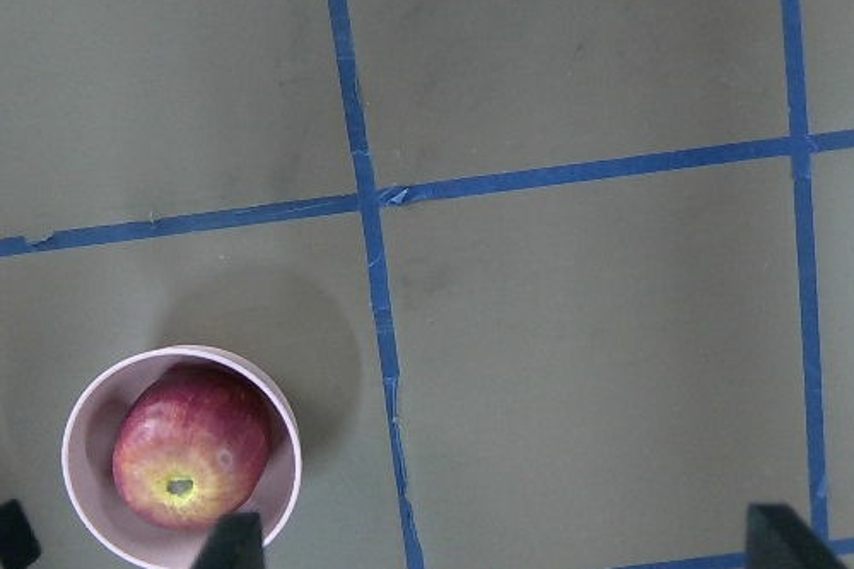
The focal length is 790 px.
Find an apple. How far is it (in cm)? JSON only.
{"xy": [192, 445], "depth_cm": 37.8}
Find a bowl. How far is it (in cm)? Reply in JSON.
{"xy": [147, 545], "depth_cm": 41.1}
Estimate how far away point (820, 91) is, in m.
0.419
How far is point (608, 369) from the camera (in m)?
0.441
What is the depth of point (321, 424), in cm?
44.8
